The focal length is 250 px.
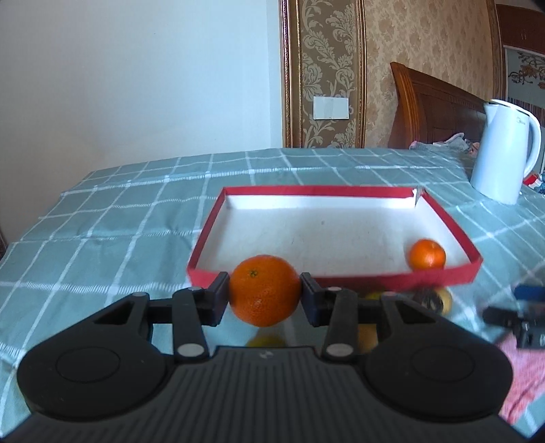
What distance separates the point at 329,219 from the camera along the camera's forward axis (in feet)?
1.139

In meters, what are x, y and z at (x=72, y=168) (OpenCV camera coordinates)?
(-0.678, -0.168, 0.692)

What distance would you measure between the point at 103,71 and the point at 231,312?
2.775 ft

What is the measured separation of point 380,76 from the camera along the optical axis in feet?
3.271

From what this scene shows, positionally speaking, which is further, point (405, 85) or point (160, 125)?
point (405, 85)

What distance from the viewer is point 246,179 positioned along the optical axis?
1.637ft

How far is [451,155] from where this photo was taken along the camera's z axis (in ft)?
2.348

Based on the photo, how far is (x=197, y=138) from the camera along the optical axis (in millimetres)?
849

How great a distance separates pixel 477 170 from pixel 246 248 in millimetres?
580

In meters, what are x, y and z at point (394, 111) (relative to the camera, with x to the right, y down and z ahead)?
(0.669, -0.542, 1.122)

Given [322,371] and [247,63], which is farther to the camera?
[247,63]

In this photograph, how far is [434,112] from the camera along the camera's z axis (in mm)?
1104

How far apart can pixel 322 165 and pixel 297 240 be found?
30.5 cm

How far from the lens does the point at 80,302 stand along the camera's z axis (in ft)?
0.688

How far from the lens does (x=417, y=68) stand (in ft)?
3.503

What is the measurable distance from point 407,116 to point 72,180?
4.717ft

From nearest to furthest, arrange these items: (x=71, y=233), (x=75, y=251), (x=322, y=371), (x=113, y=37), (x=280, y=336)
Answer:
(x=322, y=371)
(x=280, y=336)
(x=75, y=251)
(x=71, y=233)
(x=113, y=37)

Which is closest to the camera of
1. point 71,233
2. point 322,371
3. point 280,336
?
point 322,371

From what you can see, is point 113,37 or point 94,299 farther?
point 113,37

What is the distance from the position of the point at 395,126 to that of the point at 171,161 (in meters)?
1.058

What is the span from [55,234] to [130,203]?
15.7 cm

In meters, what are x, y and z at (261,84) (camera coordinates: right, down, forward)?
(-0.016, -0.483, 0.850)

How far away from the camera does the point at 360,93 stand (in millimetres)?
940
